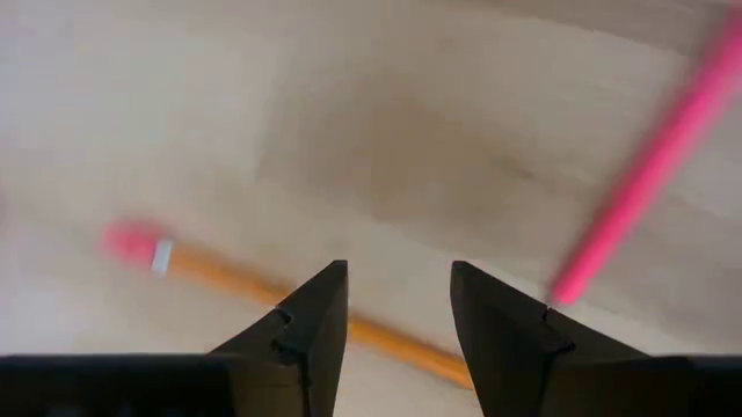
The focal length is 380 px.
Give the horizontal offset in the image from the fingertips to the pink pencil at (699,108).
Right 8.1 centimetres.

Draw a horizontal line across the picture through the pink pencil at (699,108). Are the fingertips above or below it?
Below.

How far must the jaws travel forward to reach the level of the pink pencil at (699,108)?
1.1 centimetres.

